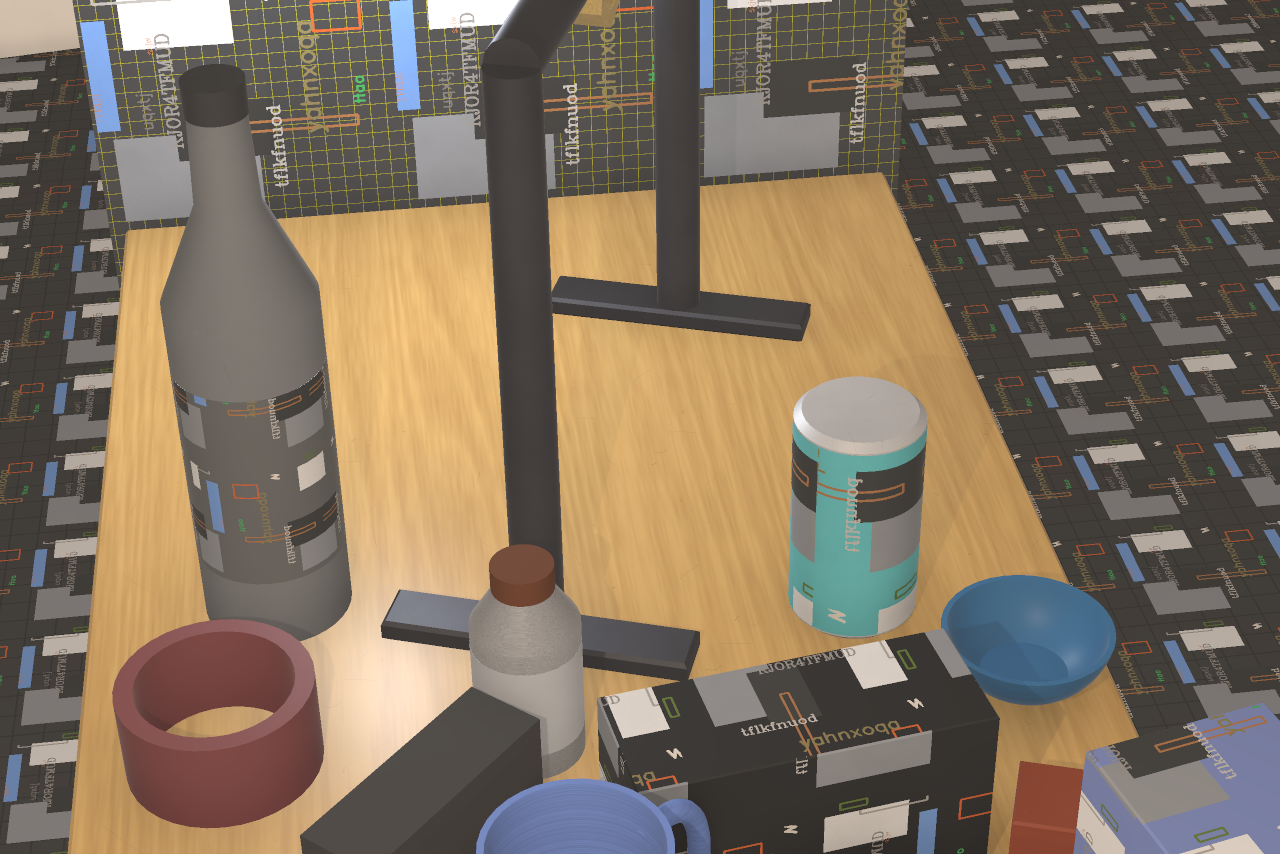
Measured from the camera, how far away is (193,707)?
1.16m

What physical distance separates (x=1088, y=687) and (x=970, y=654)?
0.197 feet

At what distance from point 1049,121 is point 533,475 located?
2.66 m

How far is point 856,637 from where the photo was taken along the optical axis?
1.20m

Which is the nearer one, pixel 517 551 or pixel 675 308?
pixel 517 551

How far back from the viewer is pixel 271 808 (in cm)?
110.6

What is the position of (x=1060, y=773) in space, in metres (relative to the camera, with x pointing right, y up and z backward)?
(0.189, -0.156, -1.063)

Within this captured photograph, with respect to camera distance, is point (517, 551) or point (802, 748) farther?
point (517, 551)

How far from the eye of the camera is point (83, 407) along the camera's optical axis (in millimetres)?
3045

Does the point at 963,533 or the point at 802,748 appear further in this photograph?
the point at 963,533

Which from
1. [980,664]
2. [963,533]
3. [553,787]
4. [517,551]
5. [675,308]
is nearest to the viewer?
[553,787]

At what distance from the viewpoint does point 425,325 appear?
146.1 centimetres

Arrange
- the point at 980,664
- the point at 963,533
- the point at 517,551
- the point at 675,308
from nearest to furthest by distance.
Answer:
1. the point at 517,551
2. the point at 980,664
3. the point at 963,533
4. the point at 675,308

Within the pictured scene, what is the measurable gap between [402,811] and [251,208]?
0.941 ft

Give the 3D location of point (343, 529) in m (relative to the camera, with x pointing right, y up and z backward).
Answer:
(-0.152, -0.052, -1.212)

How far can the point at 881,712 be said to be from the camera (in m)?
1.03

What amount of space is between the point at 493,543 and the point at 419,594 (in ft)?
0.23

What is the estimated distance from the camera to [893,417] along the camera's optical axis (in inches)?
45.48

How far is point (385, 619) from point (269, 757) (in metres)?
0.14

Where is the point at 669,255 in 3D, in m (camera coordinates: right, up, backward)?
(0.018, 0.103, -1.427)

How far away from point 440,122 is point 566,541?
387 millimetres

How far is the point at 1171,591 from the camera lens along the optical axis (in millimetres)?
2703

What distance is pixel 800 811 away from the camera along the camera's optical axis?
40.15 inches
